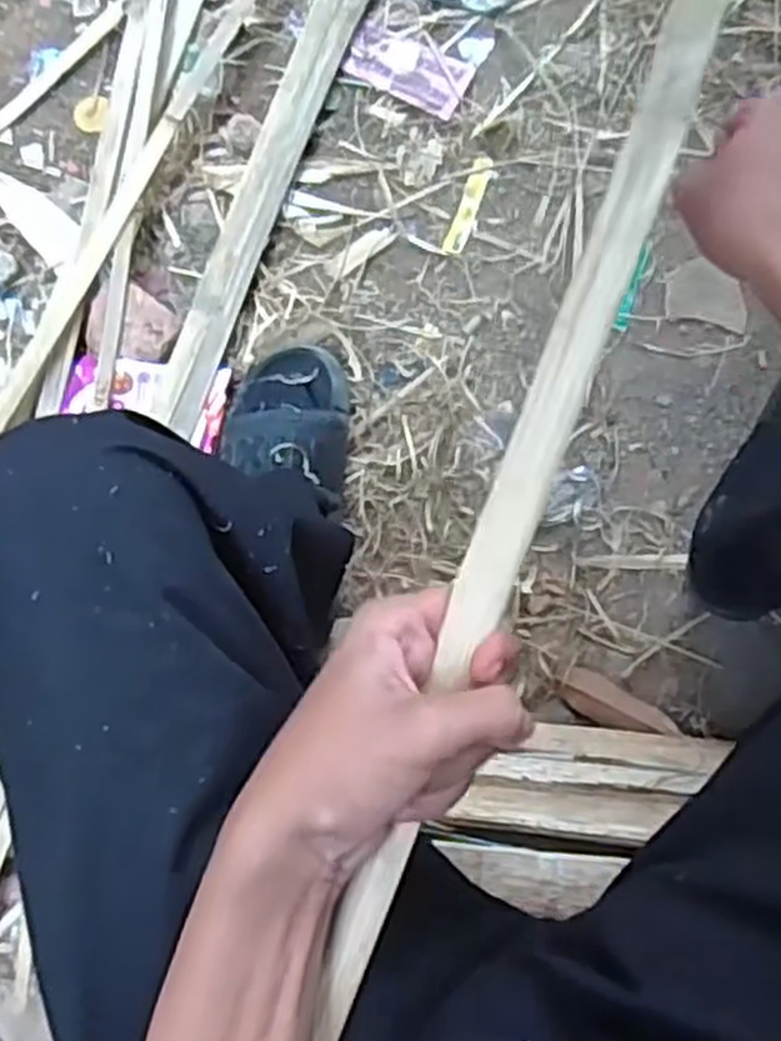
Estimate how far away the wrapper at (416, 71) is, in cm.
87.1
